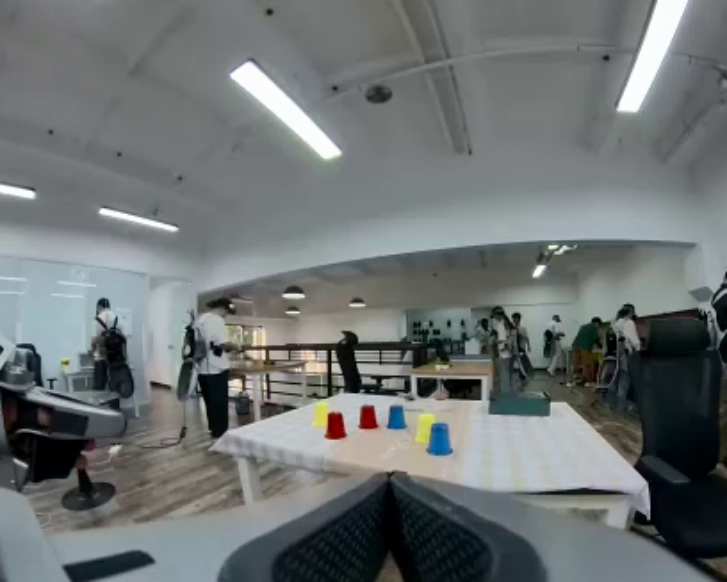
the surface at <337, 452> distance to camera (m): 0.65
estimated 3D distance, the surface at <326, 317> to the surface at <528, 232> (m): 4.72
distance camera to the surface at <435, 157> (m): 3.36
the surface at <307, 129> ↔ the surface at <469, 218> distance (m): 1.97
